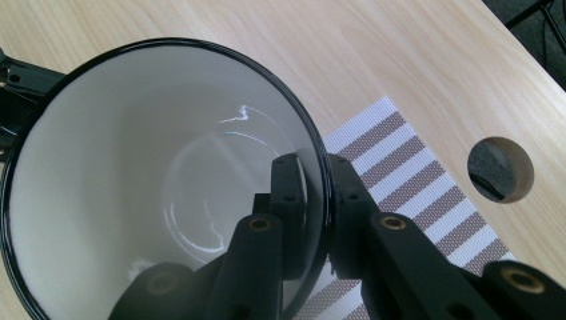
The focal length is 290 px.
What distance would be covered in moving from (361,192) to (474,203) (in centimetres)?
17.1

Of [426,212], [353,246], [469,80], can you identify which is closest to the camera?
[353,246]

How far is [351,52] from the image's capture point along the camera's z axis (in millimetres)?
224

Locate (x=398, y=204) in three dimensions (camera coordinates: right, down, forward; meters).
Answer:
(0.081, 0.032, 0.203)

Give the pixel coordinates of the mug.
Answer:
(160, 180)

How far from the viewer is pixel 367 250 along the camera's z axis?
0.072 m

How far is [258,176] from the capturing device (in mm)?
166

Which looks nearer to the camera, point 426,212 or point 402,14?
point 426,212

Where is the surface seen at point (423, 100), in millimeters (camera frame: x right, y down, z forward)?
(107, -45, 219)

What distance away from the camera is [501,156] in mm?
228

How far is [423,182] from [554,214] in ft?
0.316

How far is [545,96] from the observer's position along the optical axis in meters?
0.223

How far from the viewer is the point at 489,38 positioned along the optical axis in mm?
230

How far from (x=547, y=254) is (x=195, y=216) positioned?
0.239 m

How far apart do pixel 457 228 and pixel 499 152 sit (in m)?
0.077

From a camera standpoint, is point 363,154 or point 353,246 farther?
point 363,154

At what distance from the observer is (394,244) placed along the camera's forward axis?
6.2cm

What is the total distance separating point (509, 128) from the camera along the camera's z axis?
0.217 metres
